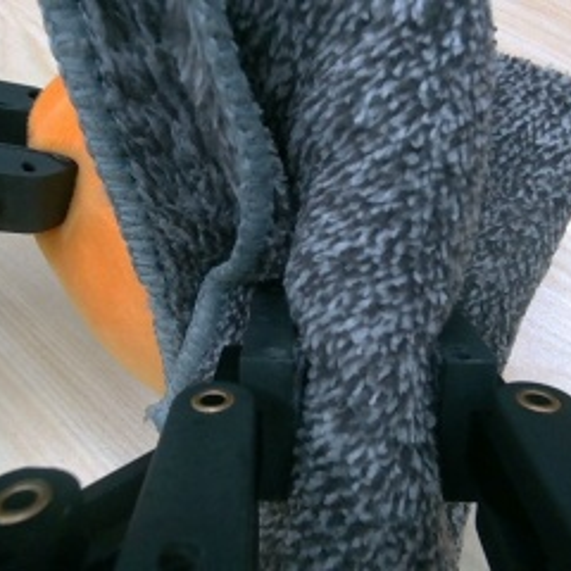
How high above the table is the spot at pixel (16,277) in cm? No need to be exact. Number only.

0

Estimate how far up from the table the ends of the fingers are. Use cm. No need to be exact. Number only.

8

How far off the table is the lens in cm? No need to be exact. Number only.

19

